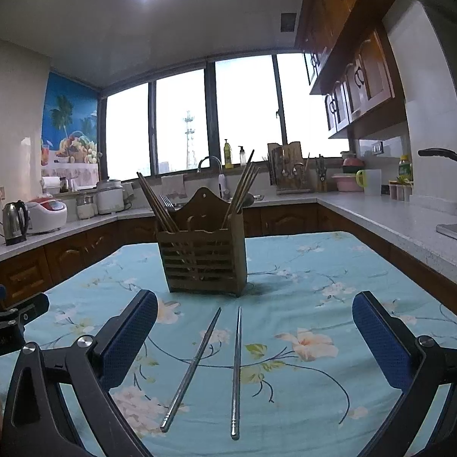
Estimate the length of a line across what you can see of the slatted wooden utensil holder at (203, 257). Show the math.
Real span ≈ 17.7 cm
Edges: (197, 191), (204, 291)
Apparent span = sqrt((204 - 197)^2 + (291 - 191)^2) = 100 px
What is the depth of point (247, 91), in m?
1.89
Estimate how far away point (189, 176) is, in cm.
196.7
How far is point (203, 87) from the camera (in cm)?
191.0
